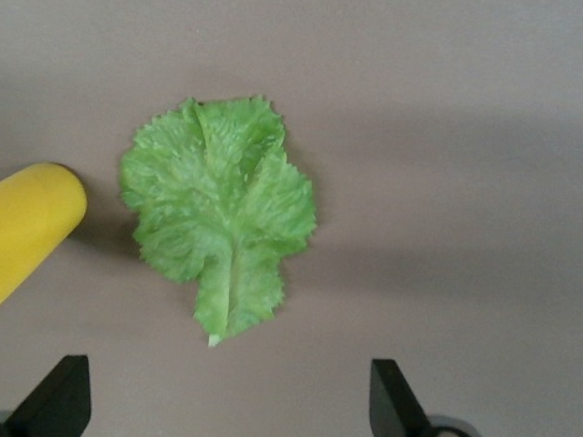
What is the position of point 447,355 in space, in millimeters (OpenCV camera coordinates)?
(111, 98, 355)

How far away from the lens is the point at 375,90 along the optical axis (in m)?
0.284

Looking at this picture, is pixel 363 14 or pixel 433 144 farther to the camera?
pixel 433 144

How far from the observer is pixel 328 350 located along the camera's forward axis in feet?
1.151

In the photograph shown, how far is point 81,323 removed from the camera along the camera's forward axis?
33.9 centimetres

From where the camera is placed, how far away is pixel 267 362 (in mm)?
353

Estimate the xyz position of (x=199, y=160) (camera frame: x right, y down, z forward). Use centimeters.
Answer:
(-5.5, -3.5, 28.4)

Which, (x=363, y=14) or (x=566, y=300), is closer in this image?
(x=363, y=14)

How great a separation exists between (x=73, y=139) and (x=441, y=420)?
13.09 inches

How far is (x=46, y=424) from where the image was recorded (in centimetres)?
12.0

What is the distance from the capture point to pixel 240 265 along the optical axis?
0.303 metres

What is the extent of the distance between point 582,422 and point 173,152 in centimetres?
36.2

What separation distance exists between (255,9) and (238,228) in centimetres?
12.8

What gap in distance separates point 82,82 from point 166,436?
10.76 inches

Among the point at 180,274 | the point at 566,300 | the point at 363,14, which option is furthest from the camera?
the point at 566,300

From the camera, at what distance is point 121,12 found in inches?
10.34

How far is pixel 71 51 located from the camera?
0.884ft

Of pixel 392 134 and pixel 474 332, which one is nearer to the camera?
pixel 392 134

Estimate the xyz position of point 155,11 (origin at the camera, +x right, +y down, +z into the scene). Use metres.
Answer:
(-0.078, -0.118, 0.263)

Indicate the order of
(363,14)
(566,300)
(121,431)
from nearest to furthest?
(363,14) → (566,300) → (121,431)

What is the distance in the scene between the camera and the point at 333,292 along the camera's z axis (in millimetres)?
333

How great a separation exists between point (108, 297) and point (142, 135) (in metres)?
0.122

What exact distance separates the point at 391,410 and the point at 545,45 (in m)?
0.245
